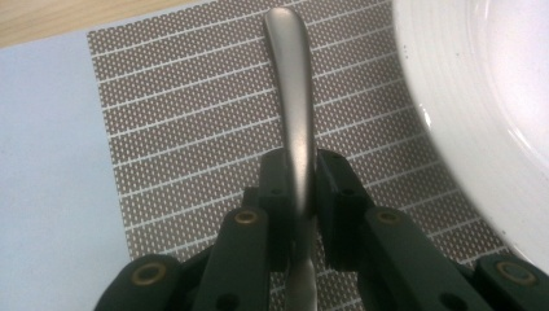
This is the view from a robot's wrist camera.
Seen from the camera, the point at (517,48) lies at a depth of 11.6 centimetres.
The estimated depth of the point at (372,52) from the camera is 12.3 centimetres.
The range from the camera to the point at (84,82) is 11.9 centimetres.
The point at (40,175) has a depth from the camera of 11.1 centimetres.
